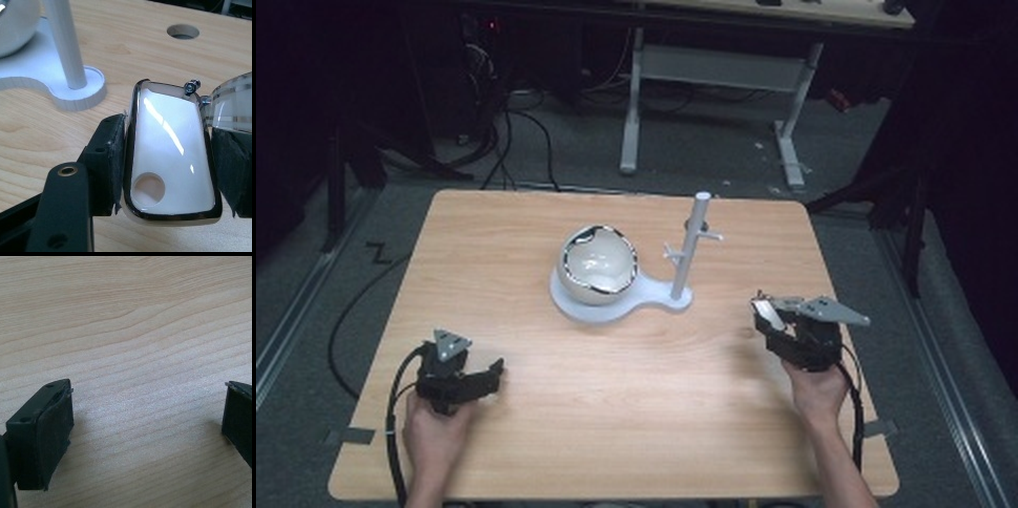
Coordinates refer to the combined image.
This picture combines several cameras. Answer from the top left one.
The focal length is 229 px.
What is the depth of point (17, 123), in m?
0.222
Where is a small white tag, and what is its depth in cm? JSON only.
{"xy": [169, 158], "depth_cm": 9.3}
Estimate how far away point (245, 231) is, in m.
0.160
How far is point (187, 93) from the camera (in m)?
0.122
